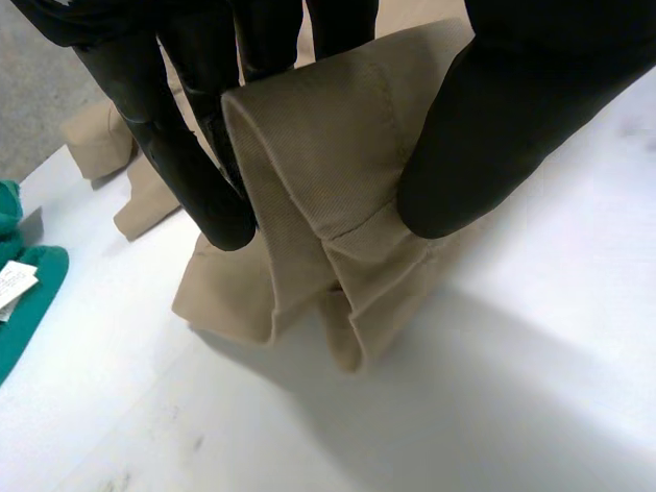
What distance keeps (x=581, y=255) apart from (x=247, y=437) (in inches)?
6.22

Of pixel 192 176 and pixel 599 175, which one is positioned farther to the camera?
pixel 599 175

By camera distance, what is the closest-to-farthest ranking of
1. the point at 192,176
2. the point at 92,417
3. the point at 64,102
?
the point at 192,176 → the point at 92,417 → the point at 64,102

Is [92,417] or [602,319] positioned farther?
[92,417]

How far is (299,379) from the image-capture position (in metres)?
0.18

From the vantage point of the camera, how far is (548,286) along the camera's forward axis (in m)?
0.16

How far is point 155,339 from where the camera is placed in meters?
0.23

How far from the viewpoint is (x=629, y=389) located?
0.13 metres

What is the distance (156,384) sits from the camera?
0.695ft

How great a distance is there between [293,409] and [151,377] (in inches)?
3.55

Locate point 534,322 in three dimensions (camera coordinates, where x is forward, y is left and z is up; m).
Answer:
(0.157, -0.080, -0.030)

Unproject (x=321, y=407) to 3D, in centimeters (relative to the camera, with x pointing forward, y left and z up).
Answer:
(16.9, 0.3, -6.7)

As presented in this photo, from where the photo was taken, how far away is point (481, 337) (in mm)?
161

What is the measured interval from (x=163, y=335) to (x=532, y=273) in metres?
0.19

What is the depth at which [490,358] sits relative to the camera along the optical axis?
0.509ft

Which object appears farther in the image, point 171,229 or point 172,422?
point 171,229

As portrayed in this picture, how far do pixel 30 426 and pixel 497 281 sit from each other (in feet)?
0.86

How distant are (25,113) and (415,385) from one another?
0.66 meters

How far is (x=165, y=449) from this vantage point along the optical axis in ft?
0.61

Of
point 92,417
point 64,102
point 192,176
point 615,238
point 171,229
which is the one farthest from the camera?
point 64,102

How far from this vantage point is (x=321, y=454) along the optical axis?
0.514 feet

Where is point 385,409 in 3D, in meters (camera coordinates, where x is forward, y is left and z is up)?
(0.159, -0.022, -0.064)

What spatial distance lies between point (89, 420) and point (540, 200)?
0.832ft
